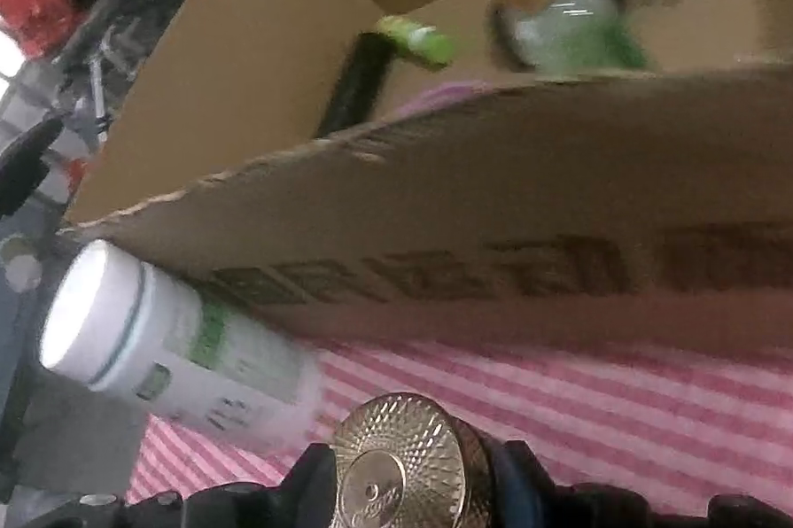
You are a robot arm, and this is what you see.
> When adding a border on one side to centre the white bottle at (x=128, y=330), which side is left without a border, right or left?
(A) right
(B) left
(A) right
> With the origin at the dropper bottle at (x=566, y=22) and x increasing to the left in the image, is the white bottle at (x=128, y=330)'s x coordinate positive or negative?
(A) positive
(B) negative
(A) positive
